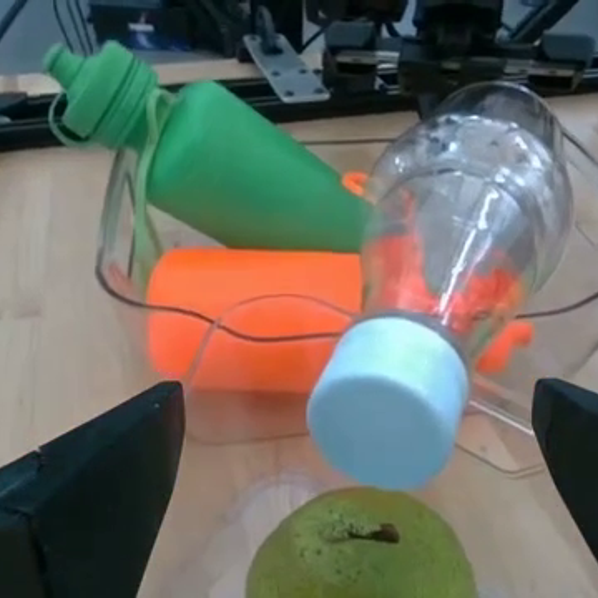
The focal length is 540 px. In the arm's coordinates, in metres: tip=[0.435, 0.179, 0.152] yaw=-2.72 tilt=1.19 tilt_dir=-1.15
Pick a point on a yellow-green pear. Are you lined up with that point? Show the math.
Yellow-green pear: pixel (354, 545)
Where the gripper would land if lowered vertically: (359, 398)
Gap right in the image ~ 0.003 m
Gap up in the image ~ -0.001 m
Image right, in the arm's axes = (cos(yaw), sin(yaw)) = (cos(-2.72), sin(-2.72)) = (-0.912, -0.409)
Image up, in the arm's axes = (-sin(yaw), cos(yaw)) = (0.409, -0.912)
Move = gap right * image right + gap up * image up = 0.003 * (-0.912, -0.409) + (-0.001) * (0.409, -0.912) = (-0.003, 0.000) m
Goal = tip + move = (0.435, 0.179) + (-0.003, 0.000) = (0.432, 0.179) m
Distance to move = sqrt((-0.003)**2 + 0.000**2) = 0.003 m
Lined up (within 0.02 m)? 0.003 < 0.02, so yes
